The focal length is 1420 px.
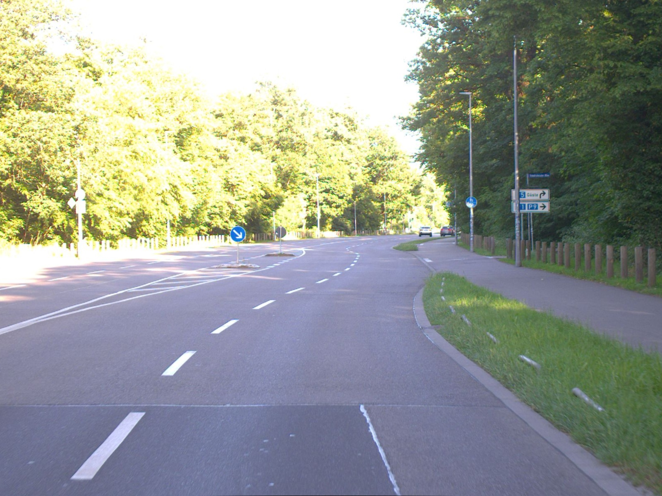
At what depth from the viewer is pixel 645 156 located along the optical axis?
36.0 meters

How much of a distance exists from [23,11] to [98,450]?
64.0m

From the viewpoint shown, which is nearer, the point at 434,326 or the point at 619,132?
the point at 434,326

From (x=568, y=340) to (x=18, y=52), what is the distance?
62193mm

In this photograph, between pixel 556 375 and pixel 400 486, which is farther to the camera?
pixel 556 375

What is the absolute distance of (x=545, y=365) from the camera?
45.2 ft

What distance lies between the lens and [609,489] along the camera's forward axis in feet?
28.0

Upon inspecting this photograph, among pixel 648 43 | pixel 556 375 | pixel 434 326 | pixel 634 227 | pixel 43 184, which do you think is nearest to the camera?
pixel 556 375

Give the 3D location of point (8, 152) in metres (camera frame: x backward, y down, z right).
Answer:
(-67.82, -4.56, -15.43)

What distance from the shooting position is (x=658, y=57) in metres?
35.4

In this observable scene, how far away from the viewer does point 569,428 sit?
422 inches

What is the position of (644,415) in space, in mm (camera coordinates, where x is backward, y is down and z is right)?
(-10309, 1206, 2276)

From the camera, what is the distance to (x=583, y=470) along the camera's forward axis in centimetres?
912

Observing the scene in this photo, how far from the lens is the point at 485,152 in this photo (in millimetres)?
77014

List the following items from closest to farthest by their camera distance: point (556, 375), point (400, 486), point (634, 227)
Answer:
point (400, 486), point (556, 375), point (634, 227)

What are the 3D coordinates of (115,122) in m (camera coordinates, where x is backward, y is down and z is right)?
(-73.98, -6.50, -11.26)

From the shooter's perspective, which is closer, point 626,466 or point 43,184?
point 626,466

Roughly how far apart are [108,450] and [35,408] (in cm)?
248

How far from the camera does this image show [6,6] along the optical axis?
69.6 metres

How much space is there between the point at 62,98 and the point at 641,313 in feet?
169

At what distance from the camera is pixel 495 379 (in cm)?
1448

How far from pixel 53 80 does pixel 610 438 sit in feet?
225

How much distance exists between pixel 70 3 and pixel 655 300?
1957 inches
